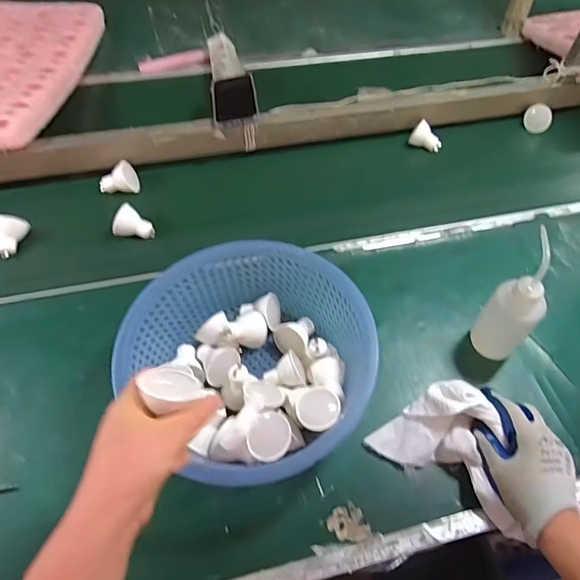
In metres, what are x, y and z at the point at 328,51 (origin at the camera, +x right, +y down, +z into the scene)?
(0.089, -0.528, 0.988)

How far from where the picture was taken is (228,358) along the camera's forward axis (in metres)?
0.558

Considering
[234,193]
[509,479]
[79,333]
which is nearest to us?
[509,479]

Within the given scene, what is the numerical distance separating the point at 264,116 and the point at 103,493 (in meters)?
0.626

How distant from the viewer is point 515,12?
0.978 metres

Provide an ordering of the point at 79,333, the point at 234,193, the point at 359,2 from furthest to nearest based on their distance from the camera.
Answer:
the point at 359,2 > the point at 234,193 > the point at 79,333

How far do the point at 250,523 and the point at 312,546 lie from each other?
0.229 ft

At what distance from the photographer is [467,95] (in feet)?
2.569

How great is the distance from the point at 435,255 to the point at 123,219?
0.476 m

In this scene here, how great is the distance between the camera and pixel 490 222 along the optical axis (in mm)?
709

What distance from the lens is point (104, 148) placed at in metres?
0.756

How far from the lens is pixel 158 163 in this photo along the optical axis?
0.786 metres

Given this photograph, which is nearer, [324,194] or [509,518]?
[509,518]

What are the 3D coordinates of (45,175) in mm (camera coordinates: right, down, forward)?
(-386, -184, 757)

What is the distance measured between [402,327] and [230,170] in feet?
1.423

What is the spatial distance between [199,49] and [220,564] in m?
0.964

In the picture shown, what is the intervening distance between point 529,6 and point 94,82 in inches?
37.02

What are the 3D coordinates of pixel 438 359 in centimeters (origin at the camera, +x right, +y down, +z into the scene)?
(20.0, 9.2, 58.1)

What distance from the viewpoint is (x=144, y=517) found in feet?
1.104

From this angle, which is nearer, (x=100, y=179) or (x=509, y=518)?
(x=509, y=518)

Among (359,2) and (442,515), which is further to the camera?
(359,2)

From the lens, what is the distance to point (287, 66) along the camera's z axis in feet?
3.181

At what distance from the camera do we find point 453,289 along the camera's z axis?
0.641 meters
